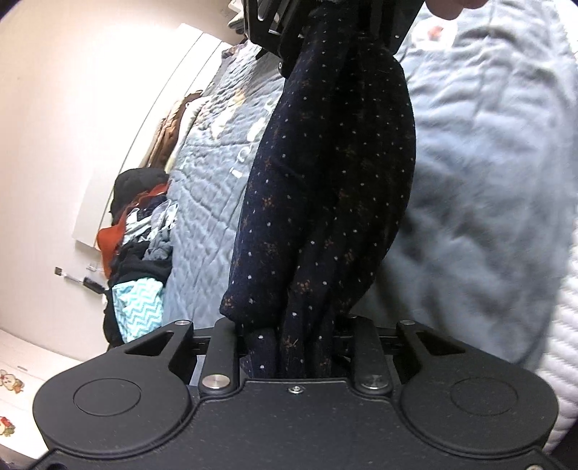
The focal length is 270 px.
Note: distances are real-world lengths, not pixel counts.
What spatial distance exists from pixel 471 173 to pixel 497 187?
0.84 inches

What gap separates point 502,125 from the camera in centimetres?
13.3

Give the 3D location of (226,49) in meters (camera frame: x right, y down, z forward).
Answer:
(-0.485, -1.334, 1.499)

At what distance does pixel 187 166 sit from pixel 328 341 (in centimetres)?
101.6

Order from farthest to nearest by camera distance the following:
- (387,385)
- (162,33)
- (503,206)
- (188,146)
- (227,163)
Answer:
(162,33)
(188,146)
(227,163)
(503,206)
(387,385)

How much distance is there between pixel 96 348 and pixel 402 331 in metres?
2.417

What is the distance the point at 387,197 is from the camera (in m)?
0.103

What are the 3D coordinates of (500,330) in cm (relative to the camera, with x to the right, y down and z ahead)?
(10.9, 4.8, 10.7)

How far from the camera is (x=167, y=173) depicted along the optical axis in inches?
50.15

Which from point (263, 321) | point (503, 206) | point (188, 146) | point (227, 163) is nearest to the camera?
point (263, 321)

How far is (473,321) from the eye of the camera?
121 millimetres

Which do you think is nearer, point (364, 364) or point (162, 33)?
point (364, 364)

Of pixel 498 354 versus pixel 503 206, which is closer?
pixel 498 354

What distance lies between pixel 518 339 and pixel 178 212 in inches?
32.94

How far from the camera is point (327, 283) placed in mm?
97

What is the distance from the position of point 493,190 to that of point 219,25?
2.101m

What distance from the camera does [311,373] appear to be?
0.096m

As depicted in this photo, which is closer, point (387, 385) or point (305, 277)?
point (387, 385)

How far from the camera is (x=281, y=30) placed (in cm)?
12.1

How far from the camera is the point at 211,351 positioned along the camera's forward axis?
7.7 centimetres

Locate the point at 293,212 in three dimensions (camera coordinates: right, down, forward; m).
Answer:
(-0.001, -0.010, 0.093)

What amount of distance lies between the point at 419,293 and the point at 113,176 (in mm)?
1816

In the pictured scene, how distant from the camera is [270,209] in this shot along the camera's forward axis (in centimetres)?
9.2
